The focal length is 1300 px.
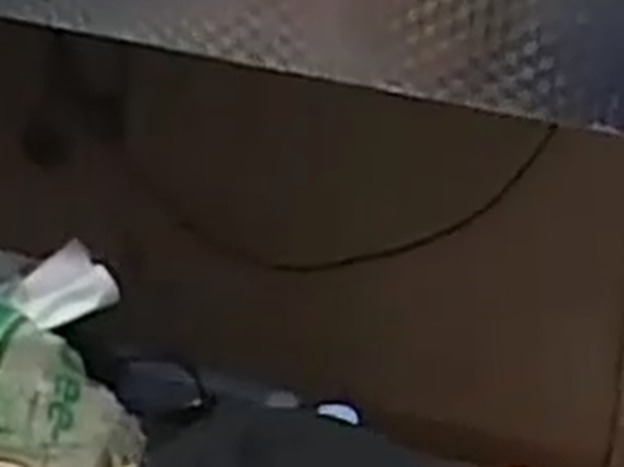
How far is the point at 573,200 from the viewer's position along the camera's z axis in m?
1.172

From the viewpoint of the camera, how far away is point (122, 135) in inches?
53.58

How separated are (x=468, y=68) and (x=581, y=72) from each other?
5.0cm

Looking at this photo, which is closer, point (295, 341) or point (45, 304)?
point (45, 304)

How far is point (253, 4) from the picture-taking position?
60.5cm

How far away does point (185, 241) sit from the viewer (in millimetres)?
1369

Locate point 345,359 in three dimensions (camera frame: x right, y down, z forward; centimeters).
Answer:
(3.5, 13.1, 136.9)

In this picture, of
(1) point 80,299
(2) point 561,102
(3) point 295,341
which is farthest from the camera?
(3) point 295,341

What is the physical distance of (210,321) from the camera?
1437mm

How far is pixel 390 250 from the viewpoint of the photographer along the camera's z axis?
123.9 cm

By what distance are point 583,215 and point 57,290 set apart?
0.518 m

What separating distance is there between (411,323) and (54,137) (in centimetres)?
44.6

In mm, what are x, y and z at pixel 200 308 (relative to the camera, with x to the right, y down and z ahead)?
(-121, 81, 1433)

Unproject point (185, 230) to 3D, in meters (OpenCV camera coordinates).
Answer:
(-0.130, -0.004, 1.353)

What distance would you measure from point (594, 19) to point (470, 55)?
58 mm

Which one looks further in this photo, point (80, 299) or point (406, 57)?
point (80, 299)

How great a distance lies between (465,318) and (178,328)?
1.168 ft

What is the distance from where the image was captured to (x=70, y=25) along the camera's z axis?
0.663 m

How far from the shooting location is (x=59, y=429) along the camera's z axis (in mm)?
866

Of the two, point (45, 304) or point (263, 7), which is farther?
point (45, 304)

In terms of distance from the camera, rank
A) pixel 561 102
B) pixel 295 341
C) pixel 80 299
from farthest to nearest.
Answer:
pixel 295 341 → pixel 80 299 → pixel 561 102

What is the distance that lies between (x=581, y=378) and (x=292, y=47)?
0.837 meters

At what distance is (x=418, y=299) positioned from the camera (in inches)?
50.81
